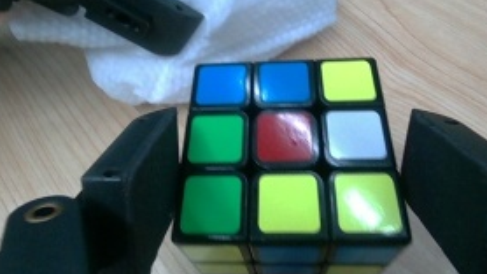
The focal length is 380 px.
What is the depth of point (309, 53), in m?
0.19
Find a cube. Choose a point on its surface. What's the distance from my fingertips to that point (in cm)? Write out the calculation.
Where the fingertips would meet: at (283, 141), depth: about 11.2 cm
Cube: at (289, 150), depth: about 8.6 cm
Ahead = object depth - fingertip depth = 8.6 - 11.2 = -2.6 cm
Right of the fingertips: about -0.1 cm
Down from the fingertips: about 0.1 cm
Distance = sqrt(ahead^2 + right^2 + down^2) = sqrt((-2.6)^2 + (-0.1)^2 + 0.1^2) = 2.6 cm
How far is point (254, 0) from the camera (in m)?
0.15
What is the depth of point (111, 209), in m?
0.07
